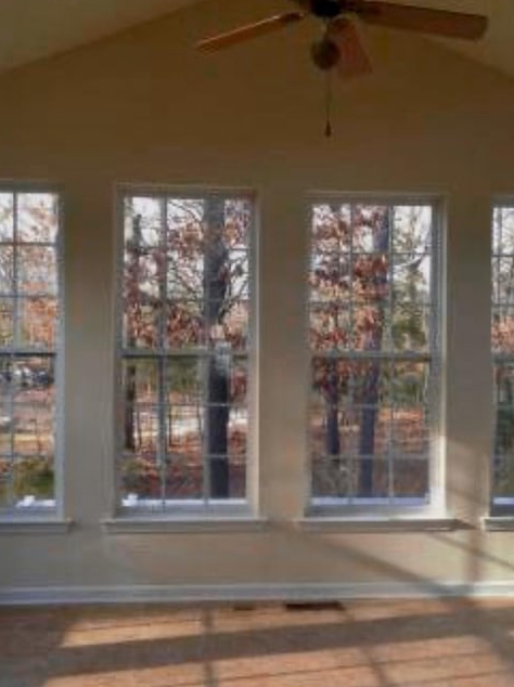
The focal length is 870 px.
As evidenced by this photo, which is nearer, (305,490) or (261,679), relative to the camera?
(261,679)

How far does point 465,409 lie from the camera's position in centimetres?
522

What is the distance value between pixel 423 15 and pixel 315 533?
117 inches

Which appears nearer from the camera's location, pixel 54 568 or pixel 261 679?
pixel 261 679

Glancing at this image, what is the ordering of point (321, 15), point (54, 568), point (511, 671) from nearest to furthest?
point (321, 15) → point (511, 671) → point (54, 568)

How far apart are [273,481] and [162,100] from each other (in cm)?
233

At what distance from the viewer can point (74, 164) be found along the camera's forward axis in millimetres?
5034

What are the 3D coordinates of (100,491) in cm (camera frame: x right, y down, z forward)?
(-91, 86, 504)

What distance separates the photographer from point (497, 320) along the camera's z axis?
210 inches

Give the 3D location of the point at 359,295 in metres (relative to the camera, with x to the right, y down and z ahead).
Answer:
(0.62, -0.29, 5.30)

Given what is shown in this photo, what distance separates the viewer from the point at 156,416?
5194 mm

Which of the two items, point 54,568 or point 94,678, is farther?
point 54,568

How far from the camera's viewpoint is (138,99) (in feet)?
16.6

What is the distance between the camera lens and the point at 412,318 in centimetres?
533

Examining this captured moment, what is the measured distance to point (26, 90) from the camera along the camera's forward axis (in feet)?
16.4

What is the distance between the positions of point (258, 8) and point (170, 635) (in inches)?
140

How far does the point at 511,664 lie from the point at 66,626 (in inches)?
89.1

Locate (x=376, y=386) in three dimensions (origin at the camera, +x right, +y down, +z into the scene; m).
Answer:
(0.73, 0.26, 5.31)

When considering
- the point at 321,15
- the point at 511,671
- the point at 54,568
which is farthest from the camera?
the point at 54,568

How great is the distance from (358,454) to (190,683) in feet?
6.39

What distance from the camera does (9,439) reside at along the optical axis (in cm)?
511

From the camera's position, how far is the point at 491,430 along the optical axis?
5.25m

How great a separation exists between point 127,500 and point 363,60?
286 cm
